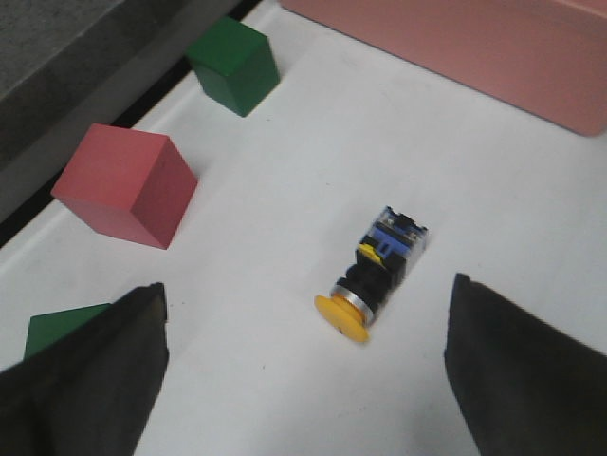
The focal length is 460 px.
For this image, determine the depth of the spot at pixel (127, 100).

38.1 cm.

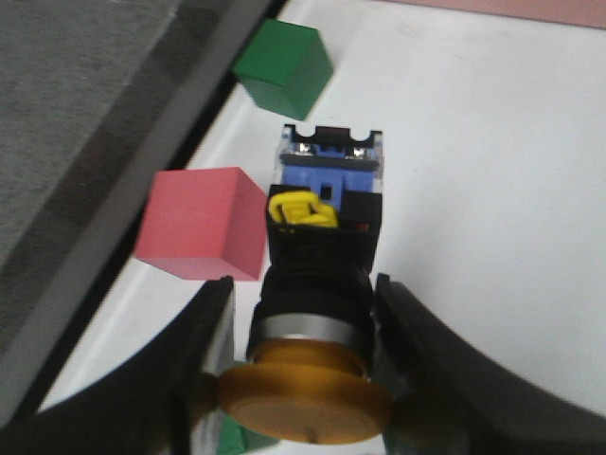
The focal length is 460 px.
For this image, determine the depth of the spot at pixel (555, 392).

23.9 cm.

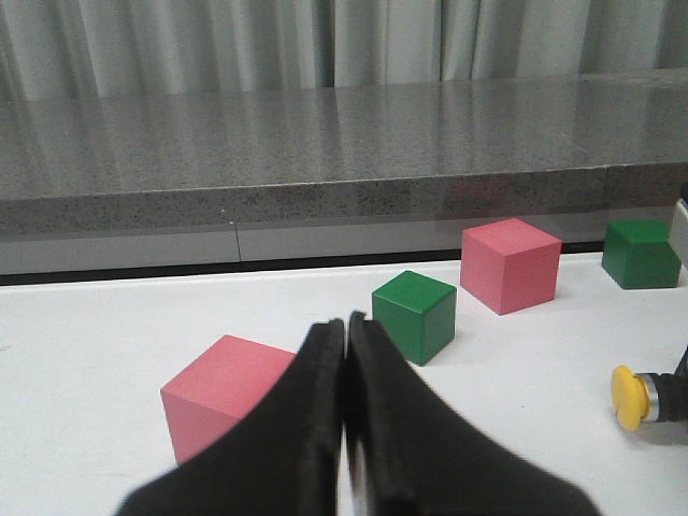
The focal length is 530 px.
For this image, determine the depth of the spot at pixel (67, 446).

35.0 cm.

